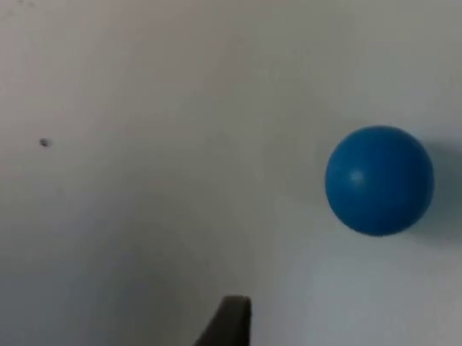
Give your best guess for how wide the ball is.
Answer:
4.3 centimeters
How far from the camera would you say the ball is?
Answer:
20.5 centimeters
